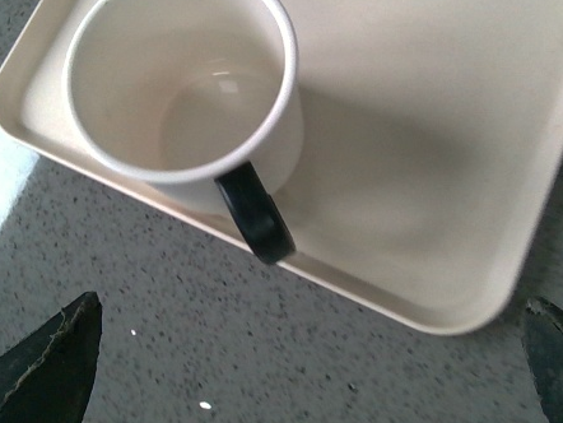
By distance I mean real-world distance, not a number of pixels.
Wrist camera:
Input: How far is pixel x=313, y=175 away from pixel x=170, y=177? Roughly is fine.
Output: 0.10 m
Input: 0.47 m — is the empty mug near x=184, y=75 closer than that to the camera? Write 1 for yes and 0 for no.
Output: 1
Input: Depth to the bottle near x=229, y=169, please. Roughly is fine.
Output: can't see any bottle
